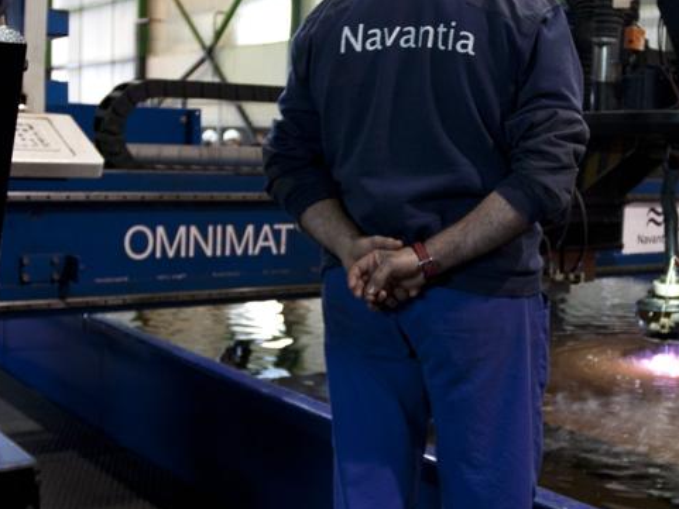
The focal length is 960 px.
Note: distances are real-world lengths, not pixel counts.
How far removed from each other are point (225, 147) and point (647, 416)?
71.0 inches

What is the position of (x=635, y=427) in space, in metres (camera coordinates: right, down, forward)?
(0.86, 0.50, 2.76)

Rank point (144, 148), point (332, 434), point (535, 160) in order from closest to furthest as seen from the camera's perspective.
1. point (535, 160)
2. point (332, 434)
3. point (144, 148)

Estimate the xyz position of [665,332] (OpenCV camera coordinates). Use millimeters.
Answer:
(1015, 239, 2953)

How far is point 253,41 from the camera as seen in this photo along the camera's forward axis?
14.1 metres

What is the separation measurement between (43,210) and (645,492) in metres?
1.56

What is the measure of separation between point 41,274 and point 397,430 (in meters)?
1.11

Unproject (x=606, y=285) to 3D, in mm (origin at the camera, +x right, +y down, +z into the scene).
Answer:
(1526, 173, 5420)

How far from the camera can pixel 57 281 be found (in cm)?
232

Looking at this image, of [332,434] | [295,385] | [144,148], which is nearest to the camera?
[332,434]

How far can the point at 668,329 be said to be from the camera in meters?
2.95

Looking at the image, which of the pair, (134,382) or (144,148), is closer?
(134,382)

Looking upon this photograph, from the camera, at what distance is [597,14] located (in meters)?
3.05

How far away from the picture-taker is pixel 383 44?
4.99ft

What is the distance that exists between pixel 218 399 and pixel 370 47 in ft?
3.92

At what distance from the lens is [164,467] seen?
109 inches

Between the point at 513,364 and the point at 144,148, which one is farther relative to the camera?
the point at 144,148

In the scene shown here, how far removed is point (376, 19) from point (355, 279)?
0.42 m

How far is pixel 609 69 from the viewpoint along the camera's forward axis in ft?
9.77

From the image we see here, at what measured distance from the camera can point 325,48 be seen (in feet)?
5.32

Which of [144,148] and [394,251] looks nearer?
[394,251]

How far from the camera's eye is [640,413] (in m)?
2.90

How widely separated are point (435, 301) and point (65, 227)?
1.17 meters
